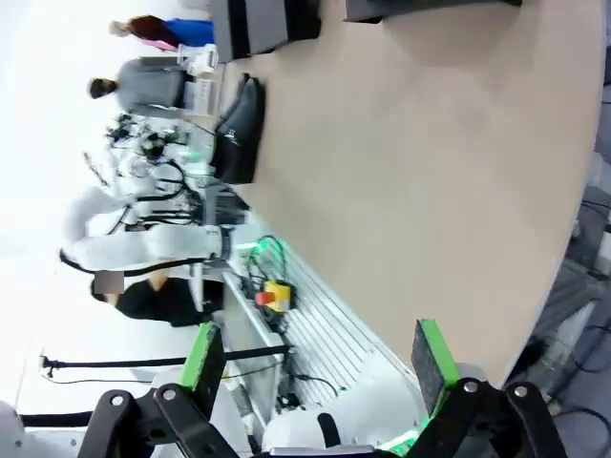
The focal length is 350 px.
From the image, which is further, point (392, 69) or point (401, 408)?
point (401, 408)

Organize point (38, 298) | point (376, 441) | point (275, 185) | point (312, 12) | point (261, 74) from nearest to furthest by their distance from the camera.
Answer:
1. point (376, 441)
2. point (312, 12)
3. point (275, 185)
4. point (261, 74)
5. point (38, 298)

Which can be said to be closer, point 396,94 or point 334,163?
point 396,94

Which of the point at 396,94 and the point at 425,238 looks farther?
the point at 396,94

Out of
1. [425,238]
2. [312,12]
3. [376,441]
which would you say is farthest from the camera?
[312,12]

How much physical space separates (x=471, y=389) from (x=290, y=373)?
0.998 m

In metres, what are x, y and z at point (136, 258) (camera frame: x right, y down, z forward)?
(-0.551, 0.071, 1.003)

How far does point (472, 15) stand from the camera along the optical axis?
28.3 cm

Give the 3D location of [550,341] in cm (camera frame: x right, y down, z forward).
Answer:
(70.7, 31.1, 81.4)

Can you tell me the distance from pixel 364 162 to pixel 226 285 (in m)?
1.098

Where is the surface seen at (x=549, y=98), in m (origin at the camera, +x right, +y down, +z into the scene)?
(0.202, -0.115, 0.227)

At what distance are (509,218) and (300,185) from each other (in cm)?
41.8

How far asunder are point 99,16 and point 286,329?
4.449m

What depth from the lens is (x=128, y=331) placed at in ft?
9.539

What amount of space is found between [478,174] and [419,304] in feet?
0.525

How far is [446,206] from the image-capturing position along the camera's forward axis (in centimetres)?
34.1

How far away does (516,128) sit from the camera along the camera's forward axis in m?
0.260

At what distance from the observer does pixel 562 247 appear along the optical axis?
0.752ft

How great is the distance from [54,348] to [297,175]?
3141mm

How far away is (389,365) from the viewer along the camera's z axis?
57.8 centimetres

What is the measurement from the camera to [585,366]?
727mm

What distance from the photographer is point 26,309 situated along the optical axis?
8.981ft

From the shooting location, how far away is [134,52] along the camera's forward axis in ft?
11.527
